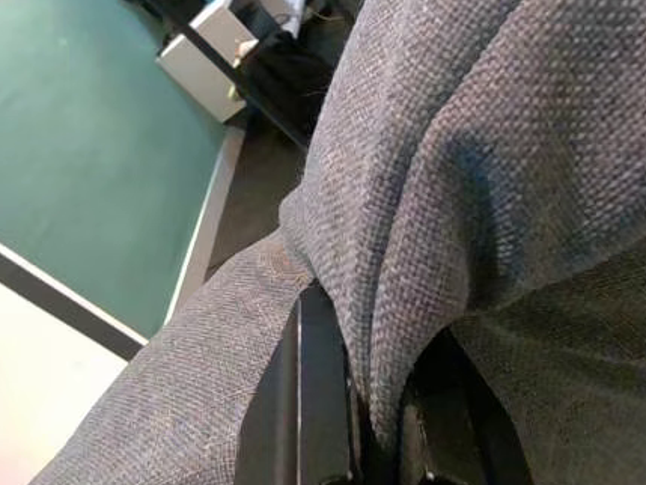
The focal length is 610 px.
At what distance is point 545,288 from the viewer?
0.090 meters

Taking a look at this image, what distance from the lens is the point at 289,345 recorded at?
3.07 inches

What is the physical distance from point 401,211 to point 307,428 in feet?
0.086

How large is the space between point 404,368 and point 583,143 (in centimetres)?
3.2

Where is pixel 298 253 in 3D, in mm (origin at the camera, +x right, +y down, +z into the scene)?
(-5, 2, 116)

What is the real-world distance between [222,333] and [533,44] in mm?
83

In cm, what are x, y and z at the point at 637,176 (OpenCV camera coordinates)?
(3.2, -0.7, 6.4)

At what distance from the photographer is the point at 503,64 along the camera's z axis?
6.2 cm

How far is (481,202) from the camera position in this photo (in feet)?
0.219

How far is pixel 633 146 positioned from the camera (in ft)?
0.206

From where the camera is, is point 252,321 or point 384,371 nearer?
point 384,371

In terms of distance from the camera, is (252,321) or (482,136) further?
(252,321)

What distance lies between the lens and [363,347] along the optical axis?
0.074m

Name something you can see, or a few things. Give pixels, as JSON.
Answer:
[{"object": "black rack", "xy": [231, 76]}]

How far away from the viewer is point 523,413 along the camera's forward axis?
0.110 metres

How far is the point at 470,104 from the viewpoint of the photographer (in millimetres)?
64

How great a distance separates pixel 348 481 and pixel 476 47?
1.88 inches
